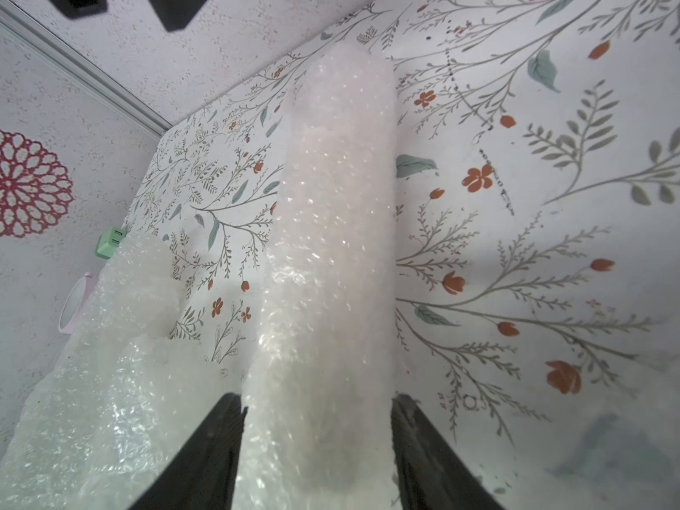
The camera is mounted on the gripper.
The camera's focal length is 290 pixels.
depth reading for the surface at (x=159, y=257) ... 11.1 in.
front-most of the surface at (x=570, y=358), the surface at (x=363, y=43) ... The surface at (x=570, y=358).
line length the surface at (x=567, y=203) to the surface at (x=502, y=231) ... 1.1 in.
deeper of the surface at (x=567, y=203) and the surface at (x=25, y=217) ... The surface at (x=25, y=217).
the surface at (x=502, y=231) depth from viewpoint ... 6.2 in.
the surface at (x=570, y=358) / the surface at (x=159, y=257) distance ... 12.8 in.
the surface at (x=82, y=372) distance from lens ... 8.6 in.
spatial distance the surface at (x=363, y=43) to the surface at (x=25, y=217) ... 24.5 in.
